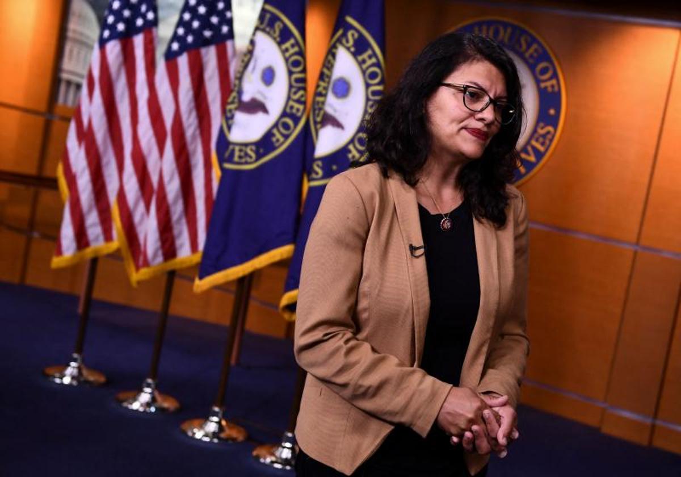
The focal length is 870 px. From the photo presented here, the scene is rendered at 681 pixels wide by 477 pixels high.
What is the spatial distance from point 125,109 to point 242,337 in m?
1.87

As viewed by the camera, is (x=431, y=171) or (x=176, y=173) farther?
(x=176, y=173)

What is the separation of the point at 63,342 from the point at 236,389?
47.0 inches

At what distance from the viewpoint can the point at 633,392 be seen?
5516 mm

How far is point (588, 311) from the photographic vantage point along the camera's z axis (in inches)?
227

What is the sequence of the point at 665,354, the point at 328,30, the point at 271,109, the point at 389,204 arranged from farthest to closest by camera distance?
the point at 328,30 → the point at 665,354 → the point at 271,109 → the point at 389,204

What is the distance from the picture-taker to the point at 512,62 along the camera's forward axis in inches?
69.2

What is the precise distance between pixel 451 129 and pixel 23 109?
19.2 feet

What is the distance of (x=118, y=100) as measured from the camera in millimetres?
4734

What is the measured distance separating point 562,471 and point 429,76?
3.53 meters

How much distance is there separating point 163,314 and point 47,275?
283cm

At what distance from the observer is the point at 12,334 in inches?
215

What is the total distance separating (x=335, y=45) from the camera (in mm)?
4090

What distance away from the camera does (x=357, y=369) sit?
155cm

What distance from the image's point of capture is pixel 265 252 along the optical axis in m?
4.25

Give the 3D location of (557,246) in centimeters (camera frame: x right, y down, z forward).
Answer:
(147, 5, 586)

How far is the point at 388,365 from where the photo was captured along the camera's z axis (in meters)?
1.55

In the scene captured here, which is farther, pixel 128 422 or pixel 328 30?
pixel 328 30

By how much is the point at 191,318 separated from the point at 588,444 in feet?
10.6

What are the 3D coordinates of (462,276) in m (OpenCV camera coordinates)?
(0.23, 0.07, 1.67)

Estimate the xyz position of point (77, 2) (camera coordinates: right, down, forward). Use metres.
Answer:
(-2.07, -1.85, 6.81)

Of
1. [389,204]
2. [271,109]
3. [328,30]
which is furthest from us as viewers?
[328,30]

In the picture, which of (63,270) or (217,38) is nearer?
(217,38)
